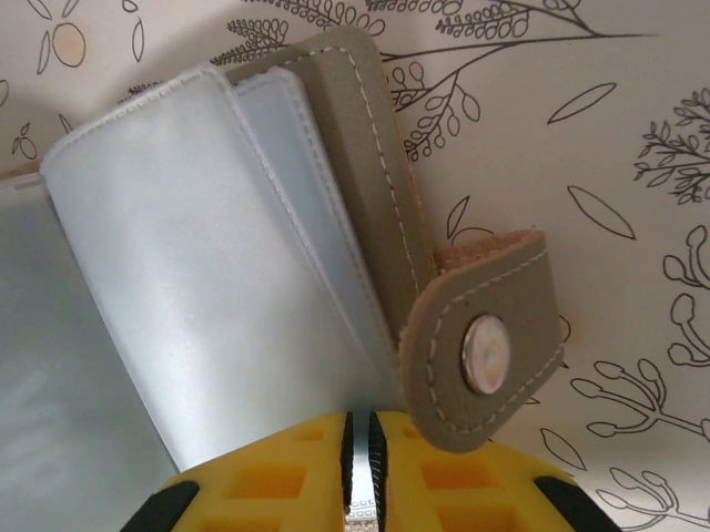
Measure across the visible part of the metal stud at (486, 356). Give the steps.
Physical size ≈ 1.1 cm
Edge pixels: (486, 315), (486, 394)
Size in the image = 394 - 315 = 79 px
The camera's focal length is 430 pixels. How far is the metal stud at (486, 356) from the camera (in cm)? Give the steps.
Depth = focal length · physical size / size in the image = 430 · 1.1 / 79 = 6.0 cm
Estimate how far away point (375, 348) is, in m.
0.084
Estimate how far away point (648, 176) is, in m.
0.070
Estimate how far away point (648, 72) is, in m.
0.067
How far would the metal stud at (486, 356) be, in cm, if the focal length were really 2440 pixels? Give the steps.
Depth = focal length · physical size / size in the image = 2440 · 1.1 / 79 = 34.0 cm
